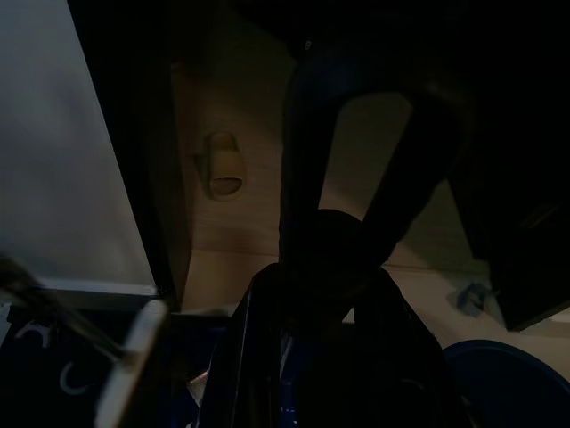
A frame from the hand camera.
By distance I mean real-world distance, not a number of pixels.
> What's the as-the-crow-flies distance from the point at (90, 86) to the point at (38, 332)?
roughly 54.1 centimetres
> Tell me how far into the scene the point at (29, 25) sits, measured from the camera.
Estimated at 27.7 centimetres.
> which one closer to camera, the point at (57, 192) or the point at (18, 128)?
The nearer one is the point at (18, 128).
